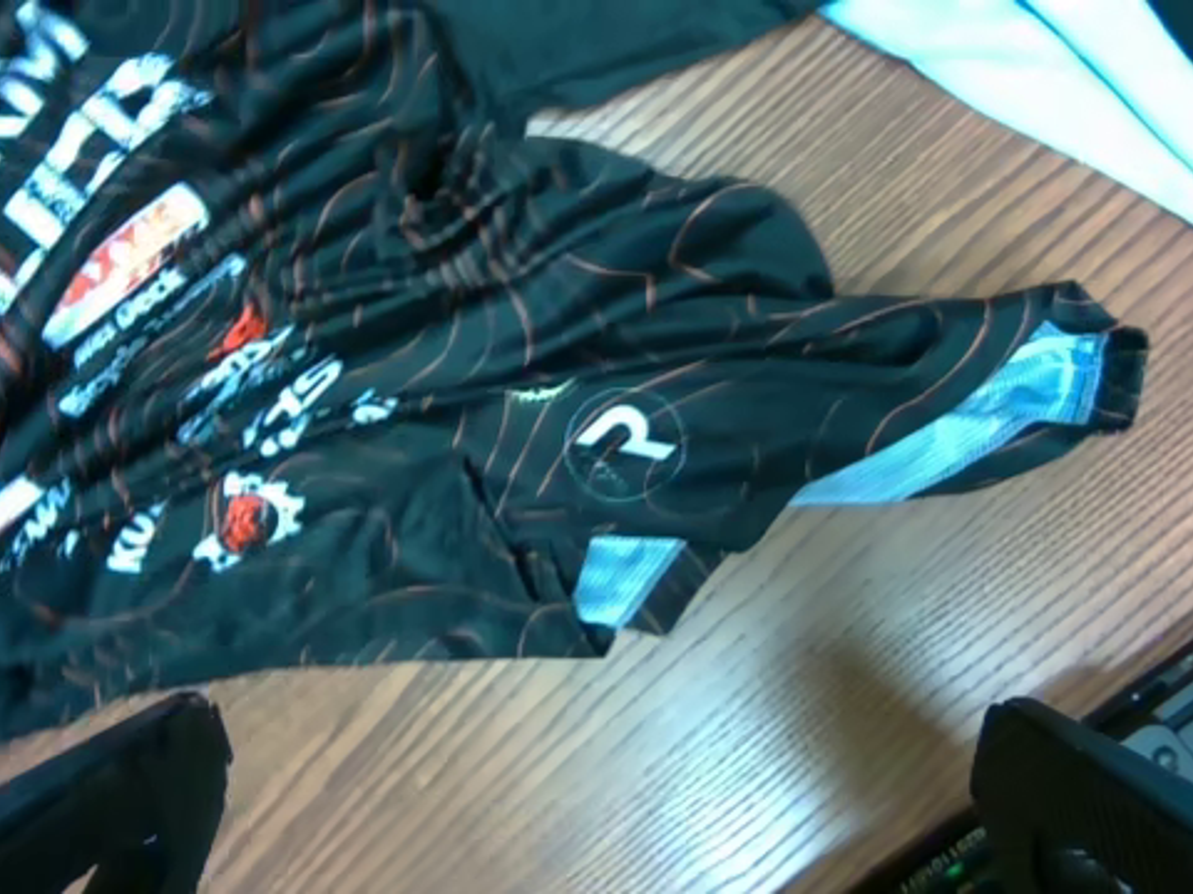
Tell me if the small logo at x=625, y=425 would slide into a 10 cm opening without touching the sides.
yes
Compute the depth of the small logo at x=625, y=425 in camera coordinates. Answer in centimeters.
30.8
